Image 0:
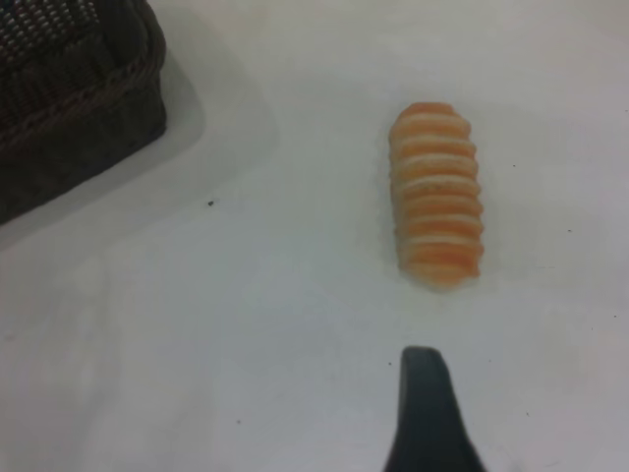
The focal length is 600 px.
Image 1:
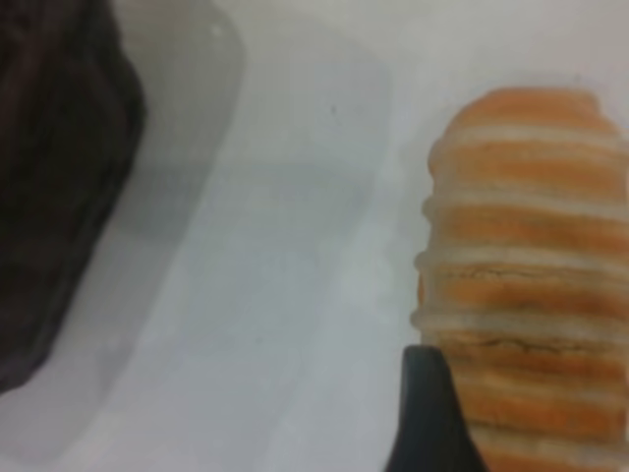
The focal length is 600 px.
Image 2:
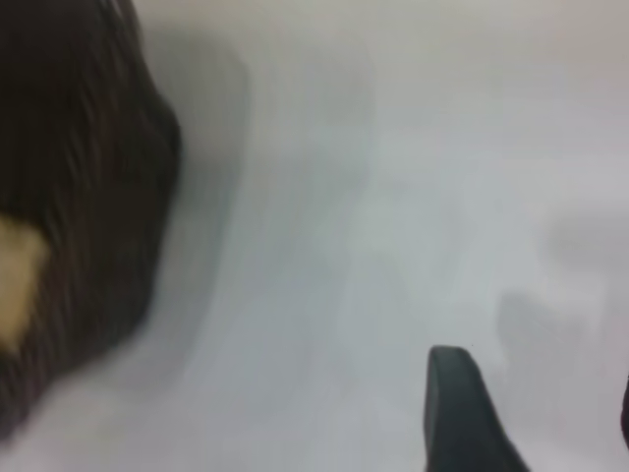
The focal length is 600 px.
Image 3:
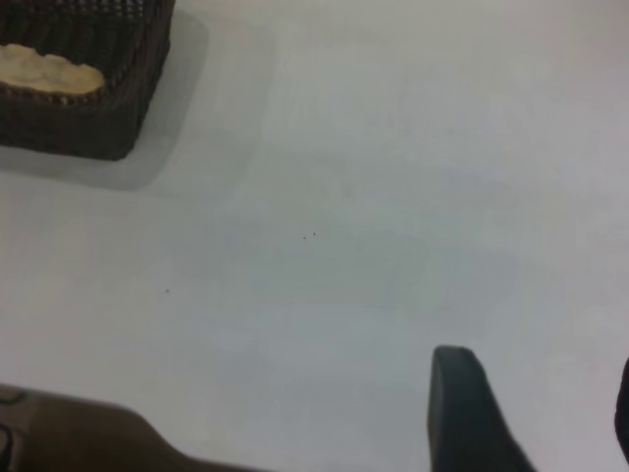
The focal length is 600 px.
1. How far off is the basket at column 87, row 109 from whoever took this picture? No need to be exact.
Approx. 405 mm.
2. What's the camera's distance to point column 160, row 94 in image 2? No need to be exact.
Approx. 333 mm.
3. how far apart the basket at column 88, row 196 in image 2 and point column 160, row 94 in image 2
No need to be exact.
Approx. 122 mm.
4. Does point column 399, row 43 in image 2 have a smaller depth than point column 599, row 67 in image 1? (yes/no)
No.
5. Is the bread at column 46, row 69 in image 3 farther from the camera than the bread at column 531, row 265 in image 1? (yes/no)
Yes.
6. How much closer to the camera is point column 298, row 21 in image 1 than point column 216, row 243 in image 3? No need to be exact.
213 mm.
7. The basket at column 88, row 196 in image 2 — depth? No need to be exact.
Approx. 230 mm.
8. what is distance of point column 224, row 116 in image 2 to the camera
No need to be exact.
Approx. 320 mm.
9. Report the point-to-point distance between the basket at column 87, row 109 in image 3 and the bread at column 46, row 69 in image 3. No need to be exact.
Approx. 108 mm.
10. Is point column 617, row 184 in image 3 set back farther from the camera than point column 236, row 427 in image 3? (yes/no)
Yes.
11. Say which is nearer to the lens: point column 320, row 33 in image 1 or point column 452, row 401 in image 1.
Point column 452, row 401 in image 1.
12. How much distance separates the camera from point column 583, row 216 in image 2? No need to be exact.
Approx. 260 mm.
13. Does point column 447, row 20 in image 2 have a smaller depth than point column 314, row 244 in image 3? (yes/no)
Yes.
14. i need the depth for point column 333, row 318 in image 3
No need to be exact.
Approx. 448 mm.
